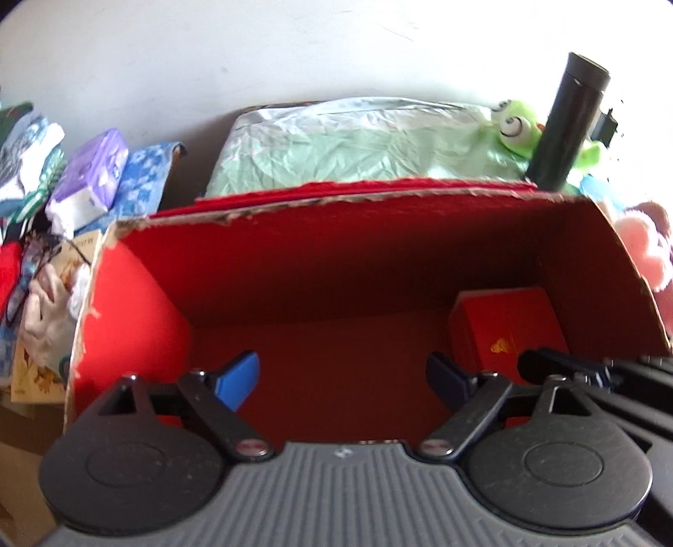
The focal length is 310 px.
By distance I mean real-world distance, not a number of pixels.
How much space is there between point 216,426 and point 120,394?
0.04m

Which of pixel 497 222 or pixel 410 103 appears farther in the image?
pixel 410 103

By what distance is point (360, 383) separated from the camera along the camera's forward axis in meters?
0.22

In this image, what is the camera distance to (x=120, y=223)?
0.13 m

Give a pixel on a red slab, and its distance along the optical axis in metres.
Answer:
(509, 324), 0.209 metres

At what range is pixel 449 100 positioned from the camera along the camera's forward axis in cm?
50.5

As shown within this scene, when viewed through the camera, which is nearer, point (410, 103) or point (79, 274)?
point (79, 274)

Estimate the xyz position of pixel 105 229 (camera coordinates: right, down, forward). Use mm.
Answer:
(-316, -66, 315)

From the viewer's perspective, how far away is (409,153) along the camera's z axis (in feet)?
1.30

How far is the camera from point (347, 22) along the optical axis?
14.76 inches

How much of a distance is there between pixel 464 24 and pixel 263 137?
397 mm

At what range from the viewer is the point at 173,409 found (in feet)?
0.27

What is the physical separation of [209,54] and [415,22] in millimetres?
346

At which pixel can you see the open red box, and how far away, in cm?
[379,236], 17.0 cm

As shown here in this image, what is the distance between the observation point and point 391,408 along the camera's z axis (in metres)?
0.21

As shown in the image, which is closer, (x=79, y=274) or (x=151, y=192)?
(x=79, y=274)

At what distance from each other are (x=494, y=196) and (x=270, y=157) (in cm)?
31.1

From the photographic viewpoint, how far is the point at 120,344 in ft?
0.43

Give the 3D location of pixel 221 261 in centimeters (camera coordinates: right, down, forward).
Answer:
(-7.2, -1.1, 17.0)
